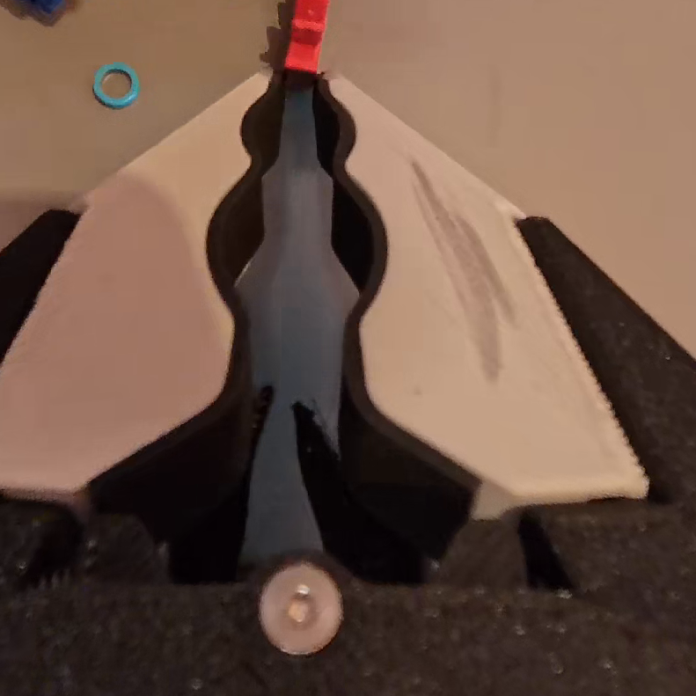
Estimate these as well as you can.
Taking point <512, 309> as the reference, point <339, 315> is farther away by 6.8 cm.
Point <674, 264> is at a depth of 16.9 cm.
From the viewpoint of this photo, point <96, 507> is 6.8 cm away.
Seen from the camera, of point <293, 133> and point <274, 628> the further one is point <293, 133>.
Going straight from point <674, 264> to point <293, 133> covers 9.3 cm.
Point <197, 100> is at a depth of 14.2 cm.
